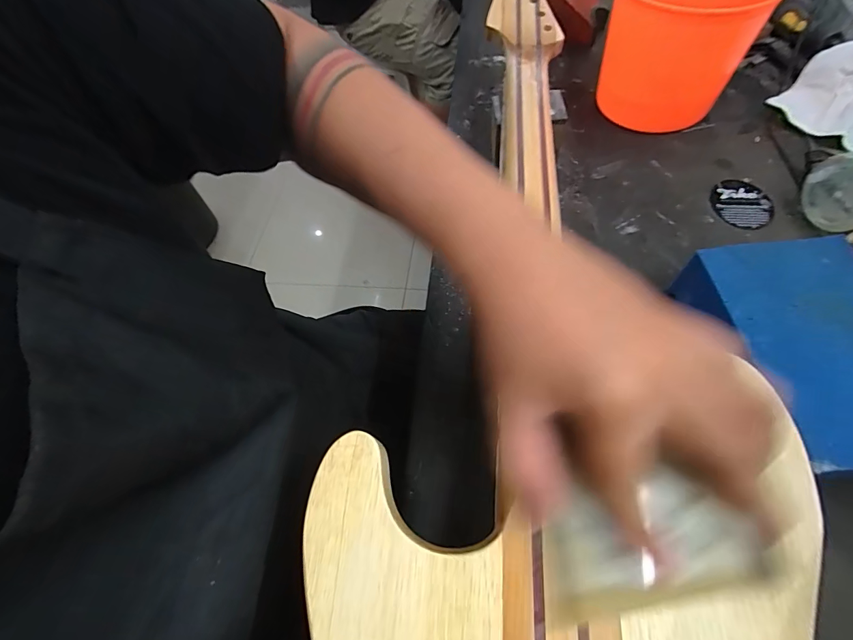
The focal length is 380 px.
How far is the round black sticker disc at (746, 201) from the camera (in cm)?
37.7
